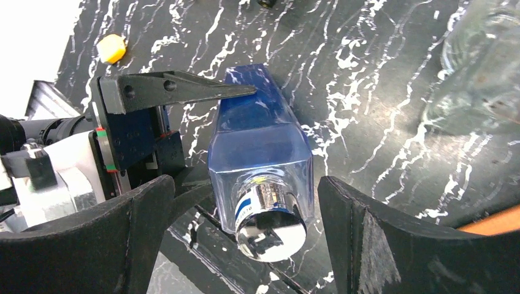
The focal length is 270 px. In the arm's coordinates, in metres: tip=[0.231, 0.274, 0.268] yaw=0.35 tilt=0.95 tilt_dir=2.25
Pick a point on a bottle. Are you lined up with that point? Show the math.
Bottle: at (259, 151)
Going straight down, the gripper lands at: (326, 162)
Offset right in the image ~ 0.002 m
Offset up in the image ~ 0.016 m
Image right, in the arm's axes = (cos(yaw), sin(yaw)) = (cos(0.35), sin(0.35)) = (0.939, 0.343)
Image up, in the arm's axes = (-sin(yaw), cos(yaw)) = (-0.343, 0.939)
Move = offset right * image right + offset up * image up = 0.002 * (0.939, 0.343) + 0.016 * (-0.343, 0.939) = (-0.004, 0.016) m
Goal = tip + move = (0.231, 0.274) + (-0.004, 0.016) = (0.227, 0.290) m
Length of the move = sqrt((-0.004)**2 + 0.016**2) = 0.016 m
Lined up (within 0.02 m)? 0.016 < 0.02, so yes
